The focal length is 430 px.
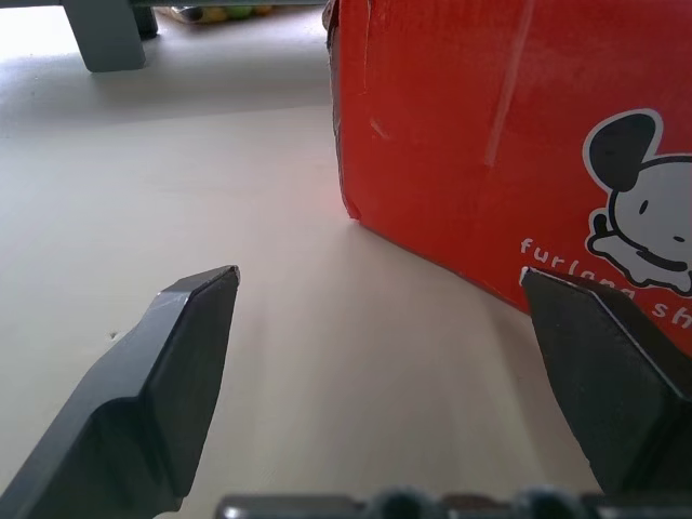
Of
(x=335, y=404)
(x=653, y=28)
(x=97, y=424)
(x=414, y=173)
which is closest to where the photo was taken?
(x=97, y=424)

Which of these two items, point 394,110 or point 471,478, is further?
point 394,110

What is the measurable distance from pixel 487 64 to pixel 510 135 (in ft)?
0.060

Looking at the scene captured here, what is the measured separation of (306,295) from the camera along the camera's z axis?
0.439ft

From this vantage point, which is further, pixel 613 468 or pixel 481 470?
pixel 481 470

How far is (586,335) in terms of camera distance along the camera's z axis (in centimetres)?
7.7

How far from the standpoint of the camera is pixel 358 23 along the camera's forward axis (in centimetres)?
11.9

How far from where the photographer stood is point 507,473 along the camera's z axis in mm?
93

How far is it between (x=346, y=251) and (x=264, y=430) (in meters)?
0.069

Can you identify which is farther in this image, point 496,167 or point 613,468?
point 496,167

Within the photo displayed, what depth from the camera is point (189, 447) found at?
0.239ft

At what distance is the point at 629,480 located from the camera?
0.066 metres

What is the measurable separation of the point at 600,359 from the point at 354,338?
2.54 inches

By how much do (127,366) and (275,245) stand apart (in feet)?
0.297

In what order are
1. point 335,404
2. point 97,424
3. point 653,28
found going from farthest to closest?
1. point 335,404
2. point 653,28
3. point 97,424

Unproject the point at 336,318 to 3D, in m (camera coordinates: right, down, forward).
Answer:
(-0.002, 0.016, 0.127)

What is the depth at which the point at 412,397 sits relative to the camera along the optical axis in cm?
10.8

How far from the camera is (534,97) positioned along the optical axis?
9.9cm

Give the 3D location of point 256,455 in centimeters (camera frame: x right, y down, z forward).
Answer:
(-2.0, 4.4, 9.6)

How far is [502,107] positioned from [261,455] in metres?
0.101

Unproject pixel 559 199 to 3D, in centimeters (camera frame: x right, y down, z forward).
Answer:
(5.4, -1.6, 10.7)

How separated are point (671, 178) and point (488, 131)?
1.65 inches

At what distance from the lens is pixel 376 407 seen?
10.6 cm
